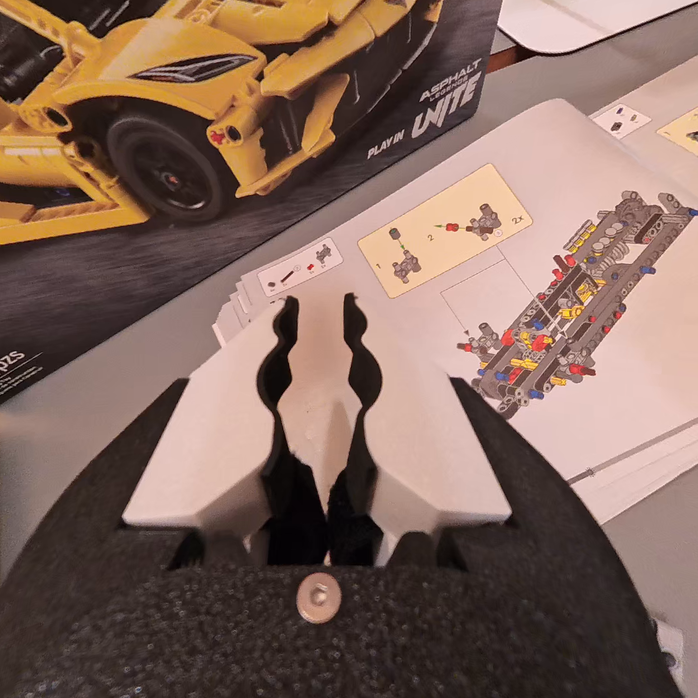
Depth estimate for the spot at <187, 599>, please.
[A] 0.5 in
[B] 1.0 in
[C] 1.9 in
C
In this photo, does the spot at <231, 133> lie less than 8.8 in from the point the shot was taken from?
[A] No
[B] Yes
B
Which is farther away in this picture, the spot at <332, 677> or the spot at <567, 470>?
[A] the spot at <332, 677>
[B] the spot at <567, 470>
B
Guess how far the spot at <359, 5> is from the lens.
[A] 3.7 in
[B] 20.8 in
[C] 6.6 in
[D] 11.7 in
C
what depth is the spot at <77, 467> at
[A] 73.9 in
[B] 16.2 in
[C] 34.6 in
[D] 7.6 in
D
What's the distance from my viewpoint to the spot at <651, 85>?
[A] 5.0 in
[B] 10.7 in
B
Based on this photo, what's the distance between the spot at <359, 5> and the spot at <651, 85>?
[A] 35.7 in
[B] 18.1 in
[C] 9.2 in
[D] 4.7 in
C
